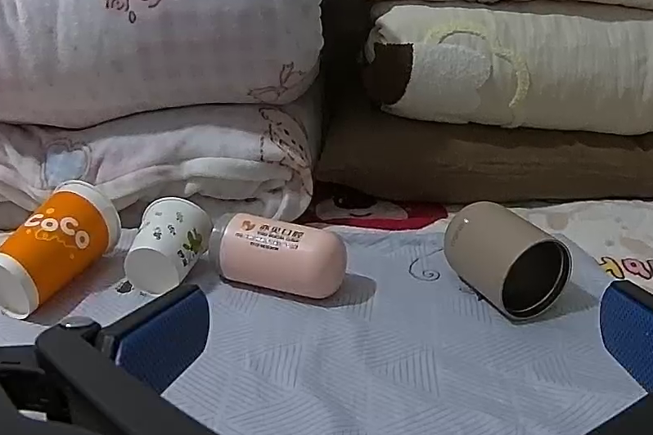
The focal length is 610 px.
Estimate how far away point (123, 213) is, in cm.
61.2
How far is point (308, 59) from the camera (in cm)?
65.7
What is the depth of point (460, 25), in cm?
72.1
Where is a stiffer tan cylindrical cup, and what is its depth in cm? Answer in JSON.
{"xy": [507, 259], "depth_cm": 48.1}
